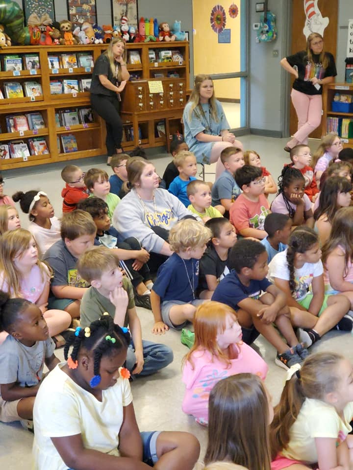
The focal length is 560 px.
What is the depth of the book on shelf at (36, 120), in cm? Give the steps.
Opposite edges: (33, 112), (37, 130)
Real size ≈ 22.1 cm
Size in pixels = √((37 − 33)² + (130 − 112)²) = 18 px
Distance = focal length × real size / size in pixels = 560 × 22.1 / 18 = 687.6 cm
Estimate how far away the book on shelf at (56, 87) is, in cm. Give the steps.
Opposite edges: (56, 80), (56, 94)
Real size ≈ 17.0 cm
Size in pixels = 94 − 80 = 14 px
Distance = focal length × real size / size in pixels = 560 × 17.0 / 14 = 680.0 cm
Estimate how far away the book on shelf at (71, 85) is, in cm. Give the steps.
Opposite edges: (62, 86), (78, 86)
Real size ≈ 19.9 cm
Size in pixels = 78 − 62 = 16 px
Distance = focal length × real size / size in pixels = 560 × 19.9 / 16 = 696.5 cm
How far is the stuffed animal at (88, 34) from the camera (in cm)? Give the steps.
Opposite edges: (86, 22), (90, 43)
Real size ≈ 26.7 cm
Size in pixels = √((90 − 86)² + (43 − 22)²) = 21 px
Distance = focal length × real size / size in pixels = 560 × 26.7 / 21 = 712.0 cm
